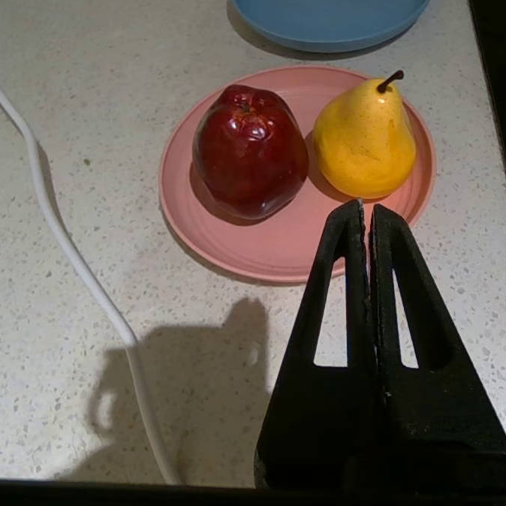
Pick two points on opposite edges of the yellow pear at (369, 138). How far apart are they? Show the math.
Actual size ~ 6.4 cm
Endpoints: (314, 148), (412, 131)
Apparent size = sqrt((412 - 314)**2 + (148 - 131)**2) = 99 px
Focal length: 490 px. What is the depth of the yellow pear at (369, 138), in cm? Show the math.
Depth = focal length * actual size / apparent size = 490 * 6.4 / 99 = 31.7 cm
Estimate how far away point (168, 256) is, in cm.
33.4
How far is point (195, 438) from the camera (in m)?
0.271
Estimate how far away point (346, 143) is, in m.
0.302
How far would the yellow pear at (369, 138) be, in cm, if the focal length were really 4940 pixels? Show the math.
Depth = focal length * actual size / apparent size = 4940 * 6.4 / 99 = 319.4 cm
